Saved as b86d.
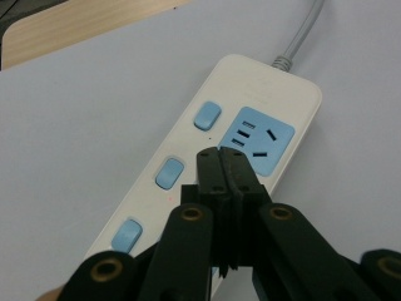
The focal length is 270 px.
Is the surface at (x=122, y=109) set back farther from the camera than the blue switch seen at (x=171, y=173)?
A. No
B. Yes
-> B
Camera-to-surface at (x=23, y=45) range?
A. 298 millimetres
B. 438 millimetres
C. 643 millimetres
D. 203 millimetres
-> A
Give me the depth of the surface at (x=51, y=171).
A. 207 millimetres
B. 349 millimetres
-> A
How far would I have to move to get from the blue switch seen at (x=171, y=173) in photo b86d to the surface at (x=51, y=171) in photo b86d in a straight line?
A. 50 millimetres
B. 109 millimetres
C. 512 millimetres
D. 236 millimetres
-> B
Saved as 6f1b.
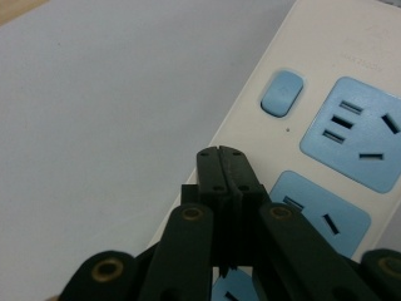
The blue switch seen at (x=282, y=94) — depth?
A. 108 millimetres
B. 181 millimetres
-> A
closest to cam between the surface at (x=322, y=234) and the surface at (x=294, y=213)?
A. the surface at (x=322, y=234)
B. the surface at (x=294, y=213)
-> B
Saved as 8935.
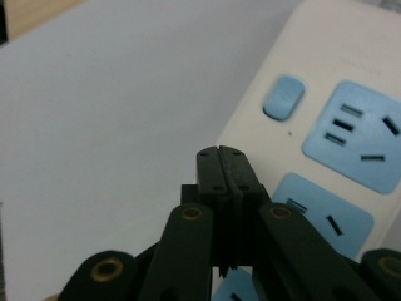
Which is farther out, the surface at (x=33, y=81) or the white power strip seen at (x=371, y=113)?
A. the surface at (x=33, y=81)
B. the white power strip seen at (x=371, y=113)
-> A
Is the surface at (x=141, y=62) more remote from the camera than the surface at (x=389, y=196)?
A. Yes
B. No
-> A
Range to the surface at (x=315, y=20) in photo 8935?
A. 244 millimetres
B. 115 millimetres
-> B
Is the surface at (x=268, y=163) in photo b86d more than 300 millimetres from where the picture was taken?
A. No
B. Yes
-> A
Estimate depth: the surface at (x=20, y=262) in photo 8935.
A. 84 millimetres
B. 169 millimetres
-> B
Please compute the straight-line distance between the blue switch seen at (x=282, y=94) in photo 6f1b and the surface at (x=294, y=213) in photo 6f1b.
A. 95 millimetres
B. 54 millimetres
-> B
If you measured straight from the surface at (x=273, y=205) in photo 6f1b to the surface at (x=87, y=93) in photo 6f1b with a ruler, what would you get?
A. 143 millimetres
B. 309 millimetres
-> A
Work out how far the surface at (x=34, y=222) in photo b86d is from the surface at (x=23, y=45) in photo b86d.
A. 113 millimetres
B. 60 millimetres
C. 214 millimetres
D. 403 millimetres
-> C
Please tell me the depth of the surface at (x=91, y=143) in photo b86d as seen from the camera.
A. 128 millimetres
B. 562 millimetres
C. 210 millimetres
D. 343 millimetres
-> C
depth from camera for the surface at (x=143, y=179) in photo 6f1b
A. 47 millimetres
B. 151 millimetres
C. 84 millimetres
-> B
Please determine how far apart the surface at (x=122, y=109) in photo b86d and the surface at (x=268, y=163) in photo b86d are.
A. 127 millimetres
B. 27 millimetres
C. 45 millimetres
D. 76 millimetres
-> A
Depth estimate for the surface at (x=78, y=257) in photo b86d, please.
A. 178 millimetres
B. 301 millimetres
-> A
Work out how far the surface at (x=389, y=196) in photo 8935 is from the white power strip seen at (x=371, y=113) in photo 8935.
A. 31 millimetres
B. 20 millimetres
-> A
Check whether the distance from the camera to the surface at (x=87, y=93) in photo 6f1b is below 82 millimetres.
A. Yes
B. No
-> B
